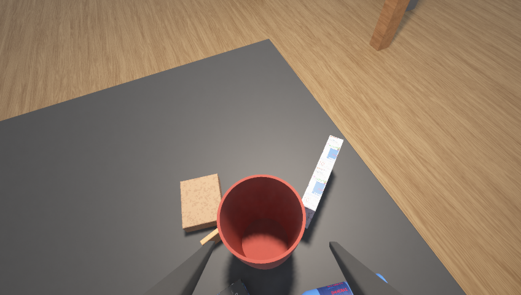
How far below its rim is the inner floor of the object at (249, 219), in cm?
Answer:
14
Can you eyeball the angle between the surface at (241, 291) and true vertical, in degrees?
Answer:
90
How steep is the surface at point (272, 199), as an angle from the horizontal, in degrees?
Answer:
86
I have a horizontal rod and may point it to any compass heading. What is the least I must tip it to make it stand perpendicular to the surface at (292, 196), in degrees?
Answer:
1
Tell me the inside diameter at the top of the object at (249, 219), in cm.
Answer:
9
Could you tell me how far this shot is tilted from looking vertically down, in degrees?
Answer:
32
